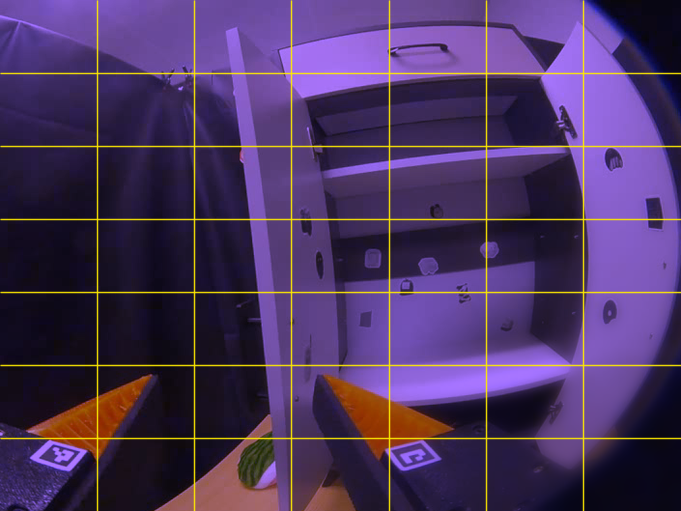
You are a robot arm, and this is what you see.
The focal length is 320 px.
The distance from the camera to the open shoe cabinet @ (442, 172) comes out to fifty-one centimetres.
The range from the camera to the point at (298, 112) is forty-two centimetres.
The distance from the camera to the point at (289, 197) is thirty-two centimetres.
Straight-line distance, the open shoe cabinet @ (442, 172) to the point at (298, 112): twenty-seven centimetres.
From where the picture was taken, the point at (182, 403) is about sixty-three centimetres away.
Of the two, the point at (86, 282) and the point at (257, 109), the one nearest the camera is the point at (257, 109).
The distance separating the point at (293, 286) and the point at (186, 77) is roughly one hundred ten centimetres.
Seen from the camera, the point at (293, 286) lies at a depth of thirty centimetres.
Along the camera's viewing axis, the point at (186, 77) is eighty-eight centimetres out.
